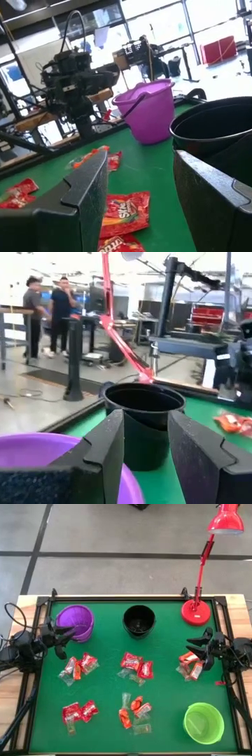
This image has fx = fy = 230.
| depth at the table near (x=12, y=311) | 3.63 meters |
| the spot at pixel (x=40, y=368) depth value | 4.11 meters |
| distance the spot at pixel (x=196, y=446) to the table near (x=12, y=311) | 4.15 meters |
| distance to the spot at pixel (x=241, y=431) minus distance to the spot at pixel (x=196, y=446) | 0.45 meters |
